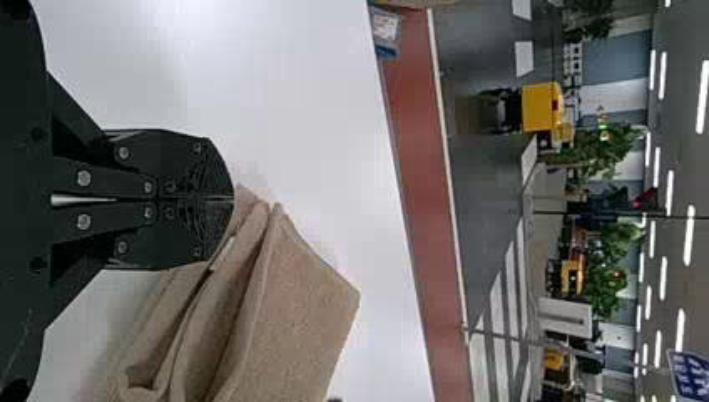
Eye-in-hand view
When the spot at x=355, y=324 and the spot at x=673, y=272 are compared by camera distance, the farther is the spot at x=673, y=272.
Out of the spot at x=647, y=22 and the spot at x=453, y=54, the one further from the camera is the spot at x=647, y=22.
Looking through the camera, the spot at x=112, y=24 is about 0.8 ft away.
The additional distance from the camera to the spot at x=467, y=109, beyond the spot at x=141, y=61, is 11.3 ft.
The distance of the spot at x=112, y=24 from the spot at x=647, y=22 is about 51.2 ft.
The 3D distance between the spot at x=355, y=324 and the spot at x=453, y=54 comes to 11.1 ft.
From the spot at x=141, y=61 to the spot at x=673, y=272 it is 33.7 ft.
